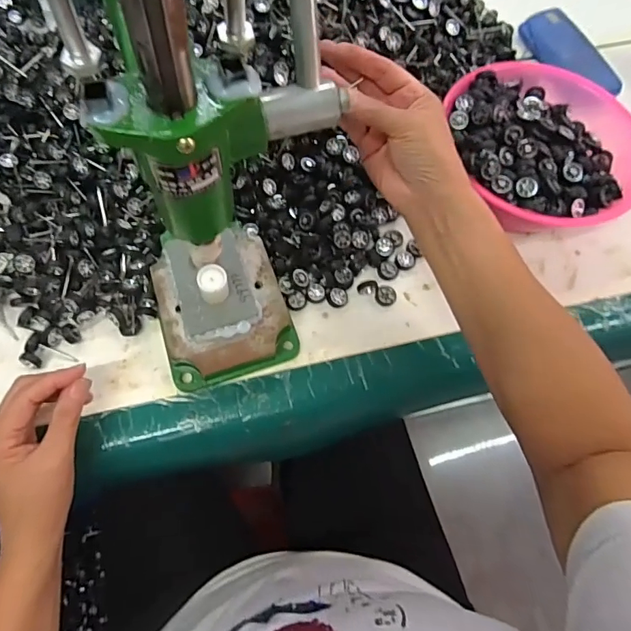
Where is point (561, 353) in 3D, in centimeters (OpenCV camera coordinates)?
(15.9, 2.0, 33.7)

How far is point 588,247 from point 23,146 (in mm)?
596

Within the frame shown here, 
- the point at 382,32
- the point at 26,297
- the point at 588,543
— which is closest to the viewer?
the point at 588,543

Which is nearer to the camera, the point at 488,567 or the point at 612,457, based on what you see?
the point at 612,457

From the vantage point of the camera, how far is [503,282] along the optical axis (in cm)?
35.0

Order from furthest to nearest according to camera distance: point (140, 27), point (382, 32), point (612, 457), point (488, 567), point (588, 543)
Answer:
point (488, 567)
point (382, 32)
point (612, 457)
point (588, 543)
point (140, 27)

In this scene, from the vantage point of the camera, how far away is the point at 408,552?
2.083ft

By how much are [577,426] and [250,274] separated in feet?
0.876

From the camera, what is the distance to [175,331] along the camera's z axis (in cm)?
39.9

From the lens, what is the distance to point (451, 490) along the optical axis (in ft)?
3.969

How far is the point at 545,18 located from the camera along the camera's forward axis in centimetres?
59.8

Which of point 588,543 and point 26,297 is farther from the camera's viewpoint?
point 26,297

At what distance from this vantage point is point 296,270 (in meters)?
0.444

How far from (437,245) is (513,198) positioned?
0.121 meters

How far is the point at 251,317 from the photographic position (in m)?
0.408

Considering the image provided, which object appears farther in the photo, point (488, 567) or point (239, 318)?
point (488, 567)

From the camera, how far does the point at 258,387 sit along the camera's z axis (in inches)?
16.90

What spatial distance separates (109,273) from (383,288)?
266mm

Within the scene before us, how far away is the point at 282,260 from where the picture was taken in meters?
0.448

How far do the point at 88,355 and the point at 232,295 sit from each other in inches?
5.87

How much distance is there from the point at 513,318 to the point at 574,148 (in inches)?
8.79

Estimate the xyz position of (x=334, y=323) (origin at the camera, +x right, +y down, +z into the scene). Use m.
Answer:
(0.015, 0.003, 0.452)

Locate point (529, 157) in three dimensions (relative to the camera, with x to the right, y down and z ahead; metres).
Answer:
(0.194, -0.151, 0.434)
